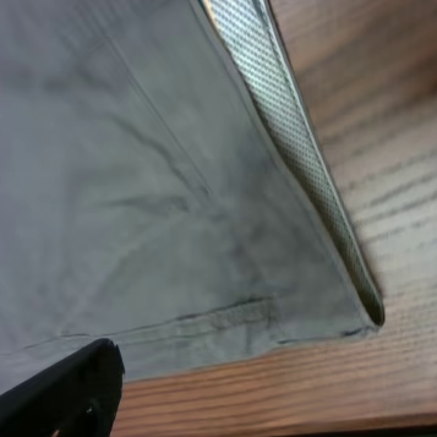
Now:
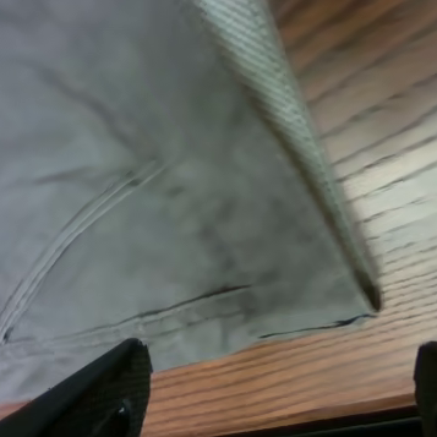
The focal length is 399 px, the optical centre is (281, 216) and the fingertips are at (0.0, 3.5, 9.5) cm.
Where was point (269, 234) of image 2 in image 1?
[290, 255]
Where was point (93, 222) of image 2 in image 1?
[150, 239]
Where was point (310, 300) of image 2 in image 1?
[320, 312]
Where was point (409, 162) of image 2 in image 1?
[411, 214]
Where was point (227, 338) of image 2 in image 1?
[251, 341]
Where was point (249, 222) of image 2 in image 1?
[274, 244]
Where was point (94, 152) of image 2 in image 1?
[155, 183]
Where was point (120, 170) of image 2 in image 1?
[175, 199]
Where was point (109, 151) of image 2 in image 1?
[167, 183]
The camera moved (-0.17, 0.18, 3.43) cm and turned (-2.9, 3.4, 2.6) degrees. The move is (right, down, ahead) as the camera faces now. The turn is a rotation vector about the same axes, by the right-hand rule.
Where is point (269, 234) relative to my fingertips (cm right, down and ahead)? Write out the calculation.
In image 1: (290, 255)
Lens distortion: small
With the camera's turn undone = (290, 255) rotated by (2.9, -3.4, -2.6) degrees = (268, 235)
Parallax in x = 268 − 269 = -1 px, too small to triangulate
Estimated depth ≈ 15.3 cm
Right of the camera = (x − centre x) × depth ÷ focal length = (269 − 281) × 15.3 ÷ 399 = -0.5 cm
Down from the camera = (y − centre y) × depth ÷ focal length = (234 − 216) × 15.3 ÷ 399 = 0.7 cm
From the fingertips = (right, down, depth) − fingertips = (-0.5, 0.7, 15.3) − (0.0, 3.5, 9.5) = (-0.5, -2.8, 5.8) cm
Is that point where the fingertips would close? no
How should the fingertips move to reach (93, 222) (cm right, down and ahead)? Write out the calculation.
In image 1: (150, 239)
Lens distortion: small
With the camera's turn undone = (150, 239) rotated by (2.9, -3.4, -2.6) degrees = (124, 226)
Parallax in x = 124 − 93 = 31 px
Pixels from centre = 124 − 281 = -157 px
Depth = (focal length × move right − pixels from centre × move ahead) ÷ parallax = (399 × (-0.17) − (-157) × 3.43) ÷ 31 = (-67.83 − (-538.51)) ÷ 31 = 470.68 ÷ 31 = 15.2 cm
Right of the camera = (x − centre x) × depth ÷ focal length = (93 − 281) × 15.2 ÷ 399 = -7.2 cm
Down from the camera = (y − centre y) × depth ÷ focal length = (222 − 216) × 15.2 ÷ 399 = 0.2 cm
From the fingertips = (right, down, depth) − fingertips = (-7.2, 0.2, 15.2) − (0.0, 3.5, 9.5) = (-7.2, -3.3, 5.7) cm
Is that point where the fingertips would close? no
